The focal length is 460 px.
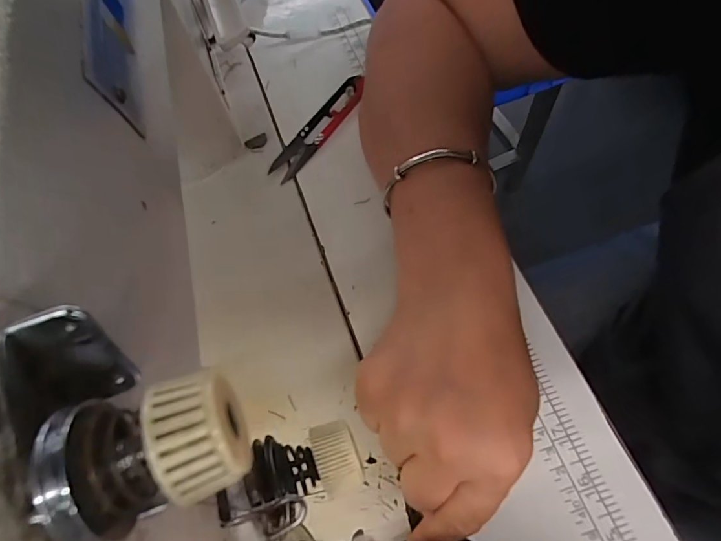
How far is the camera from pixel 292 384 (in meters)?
0.270

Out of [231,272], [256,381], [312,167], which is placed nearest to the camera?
[256,381]

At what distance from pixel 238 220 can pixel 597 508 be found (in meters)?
0.271

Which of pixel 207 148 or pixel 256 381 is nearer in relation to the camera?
pixel 256 381

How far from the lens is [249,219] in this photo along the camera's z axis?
32.3 centimetres

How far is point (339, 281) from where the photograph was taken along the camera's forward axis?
297mm

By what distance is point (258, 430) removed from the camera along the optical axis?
0.840 ft

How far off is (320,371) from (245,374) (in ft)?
0.149

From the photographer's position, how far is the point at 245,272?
30.4 cm

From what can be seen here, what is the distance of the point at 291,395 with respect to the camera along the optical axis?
0.267 metres

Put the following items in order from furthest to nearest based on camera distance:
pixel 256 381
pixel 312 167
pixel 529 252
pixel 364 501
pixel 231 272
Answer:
1. pixel 529 252
2. pixel 312 167
3. pixel 231 272
4. pixel 256 381
5. pixel 364 501

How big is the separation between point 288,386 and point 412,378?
0.100 metres

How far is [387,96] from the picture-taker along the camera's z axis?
1.052ft

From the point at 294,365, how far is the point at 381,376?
0.089m

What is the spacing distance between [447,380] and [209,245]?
0.621 feet

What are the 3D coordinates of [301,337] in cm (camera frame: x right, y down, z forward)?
(-3.8, 4.2, 28.4)

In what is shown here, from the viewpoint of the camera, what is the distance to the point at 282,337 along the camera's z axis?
0.285 metres

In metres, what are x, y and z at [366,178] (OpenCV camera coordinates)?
(0.004, -0.066, 0.327)

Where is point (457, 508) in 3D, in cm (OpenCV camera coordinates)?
(4.1, 10.2, 19.8)

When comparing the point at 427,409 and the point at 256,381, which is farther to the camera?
the point at 256,381

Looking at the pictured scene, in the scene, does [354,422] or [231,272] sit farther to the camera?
[231,272]

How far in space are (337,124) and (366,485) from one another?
0.814ft

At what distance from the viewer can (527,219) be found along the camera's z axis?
0.563 meters
